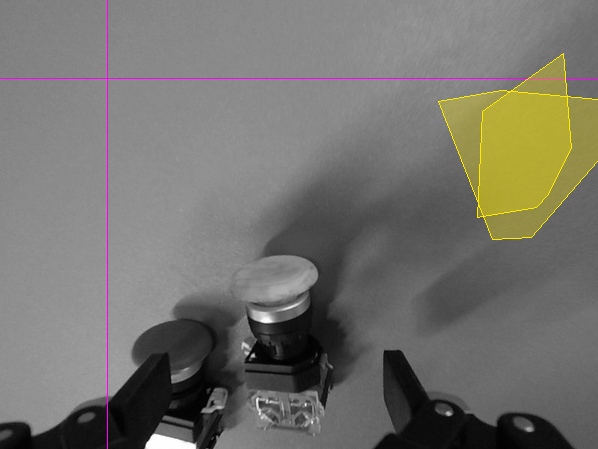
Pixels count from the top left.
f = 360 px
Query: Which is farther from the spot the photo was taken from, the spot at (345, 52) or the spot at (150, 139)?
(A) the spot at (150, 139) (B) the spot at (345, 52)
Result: A
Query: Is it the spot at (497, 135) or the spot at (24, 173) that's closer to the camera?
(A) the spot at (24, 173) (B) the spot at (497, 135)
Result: B
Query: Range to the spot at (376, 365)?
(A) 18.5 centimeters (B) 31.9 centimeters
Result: A
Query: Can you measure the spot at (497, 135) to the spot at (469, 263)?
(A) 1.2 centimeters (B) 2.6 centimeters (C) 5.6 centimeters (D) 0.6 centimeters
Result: C
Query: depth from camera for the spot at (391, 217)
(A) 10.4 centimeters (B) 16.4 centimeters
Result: B
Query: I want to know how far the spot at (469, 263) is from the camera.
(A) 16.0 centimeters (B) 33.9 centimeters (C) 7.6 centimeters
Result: A
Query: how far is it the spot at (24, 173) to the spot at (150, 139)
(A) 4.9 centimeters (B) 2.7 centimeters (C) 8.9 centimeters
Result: C
